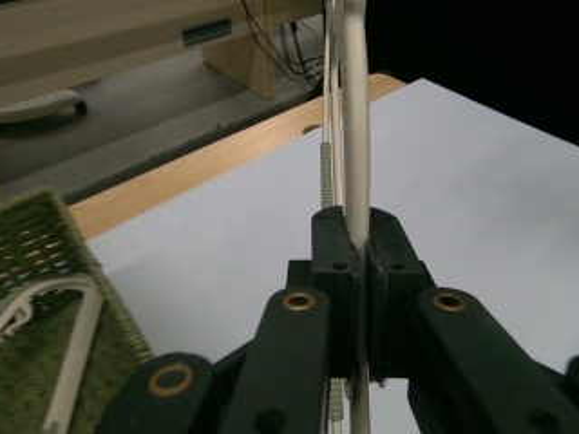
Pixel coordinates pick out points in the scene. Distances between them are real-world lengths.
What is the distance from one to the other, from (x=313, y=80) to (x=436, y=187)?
64.40 inches

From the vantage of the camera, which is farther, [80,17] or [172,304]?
[80,17]

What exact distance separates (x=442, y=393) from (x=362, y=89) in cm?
6.2

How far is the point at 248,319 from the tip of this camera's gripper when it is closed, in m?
0.28

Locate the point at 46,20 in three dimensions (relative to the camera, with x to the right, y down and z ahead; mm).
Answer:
(-719, -582, 1197)

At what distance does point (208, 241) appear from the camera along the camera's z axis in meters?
0.44

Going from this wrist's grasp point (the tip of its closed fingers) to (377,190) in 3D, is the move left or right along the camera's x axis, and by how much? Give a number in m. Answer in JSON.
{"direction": "right", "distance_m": 0.097}

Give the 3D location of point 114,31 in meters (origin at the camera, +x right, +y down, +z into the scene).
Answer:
(-0.577, -0.615, 1.328)

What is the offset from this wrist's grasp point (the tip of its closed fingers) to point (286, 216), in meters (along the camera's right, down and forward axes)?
(-0.019, -0.009, 0.357)

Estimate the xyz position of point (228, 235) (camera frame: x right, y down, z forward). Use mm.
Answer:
(-68, 21, 450)

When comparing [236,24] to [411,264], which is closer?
[411,264]

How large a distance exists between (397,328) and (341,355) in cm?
1.3

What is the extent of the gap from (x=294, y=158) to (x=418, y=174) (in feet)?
0.56

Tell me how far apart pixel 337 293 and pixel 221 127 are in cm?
173.6

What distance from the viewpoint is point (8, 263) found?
0.34m

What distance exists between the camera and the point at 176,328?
1.209 feet

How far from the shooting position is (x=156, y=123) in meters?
1.76

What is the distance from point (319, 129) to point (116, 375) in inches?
16.62

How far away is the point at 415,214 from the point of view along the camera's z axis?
0.47 meters

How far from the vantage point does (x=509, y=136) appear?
579 mm

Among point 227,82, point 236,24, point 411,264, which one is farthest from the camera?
point 227,82

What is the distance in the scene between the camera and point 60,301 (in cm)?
38.5

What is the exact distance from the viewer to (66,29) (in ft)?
4.06

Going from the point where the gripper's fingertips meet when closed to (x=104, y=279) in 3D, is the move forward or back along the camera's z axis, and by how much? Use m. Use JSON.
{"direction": "forward", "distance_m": 0.152}

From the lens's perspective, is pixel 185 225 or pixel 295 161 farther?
pixel 295 161

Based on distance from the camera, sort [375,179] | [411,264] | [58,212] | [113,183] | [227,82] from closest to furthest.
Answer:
[411,264] → [58,212] → [375,179] → [113,183] → [227,82]

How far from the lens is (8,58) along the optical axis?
1.19 m
